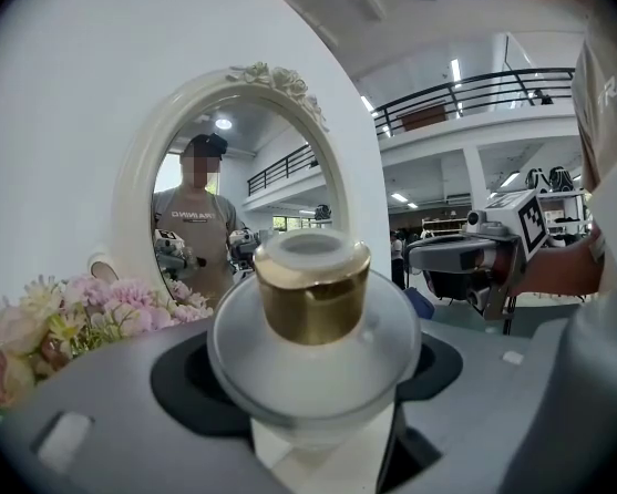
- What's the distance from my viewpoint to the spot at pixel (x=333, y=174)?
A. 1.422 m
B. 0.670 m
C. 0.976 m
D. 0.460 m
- D.
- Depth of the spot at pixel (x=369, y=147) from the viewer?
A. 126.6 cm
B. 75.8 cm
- B.
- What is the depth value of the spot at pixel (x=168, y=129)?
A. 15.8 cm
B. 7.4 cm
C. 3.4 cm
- A.
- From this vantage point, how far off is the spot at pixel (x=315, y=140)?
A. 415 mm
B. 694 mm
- A.
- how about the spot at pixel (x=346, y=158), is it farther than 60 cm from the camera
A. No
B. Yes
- A.
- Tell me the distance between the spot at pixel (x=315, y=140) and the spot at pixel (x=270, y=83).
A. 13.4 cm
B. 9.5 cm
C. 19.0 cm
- C.
